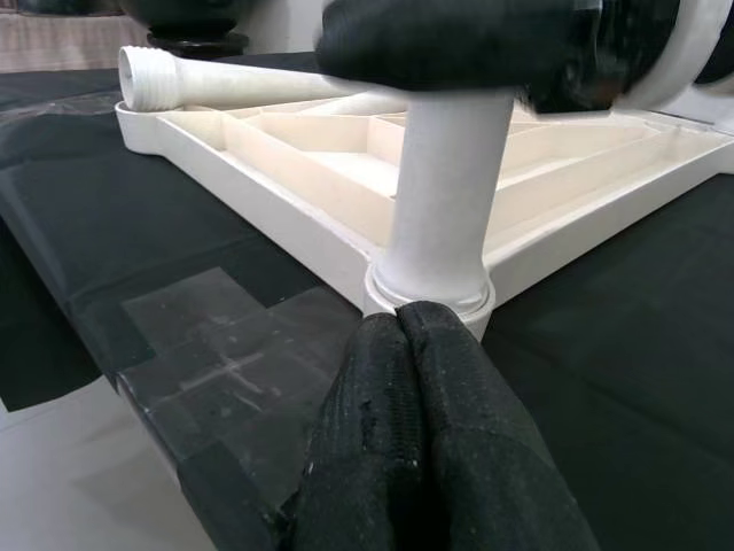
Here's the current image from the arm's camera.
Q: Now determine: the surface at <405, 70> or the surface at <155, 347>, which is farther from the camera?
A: the surface at <155, 347>
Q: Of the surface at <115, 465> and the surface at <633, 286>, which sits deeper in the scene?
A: the surface at <115, 465>
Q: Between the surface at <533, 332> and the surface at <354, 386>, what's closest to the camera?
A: the surface at <354, 386>
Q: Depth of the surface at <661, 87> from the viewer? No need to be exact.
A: approx. 0.12 m
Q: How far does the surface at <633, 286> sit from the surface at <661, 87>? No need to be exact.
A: approx. 0.15 m
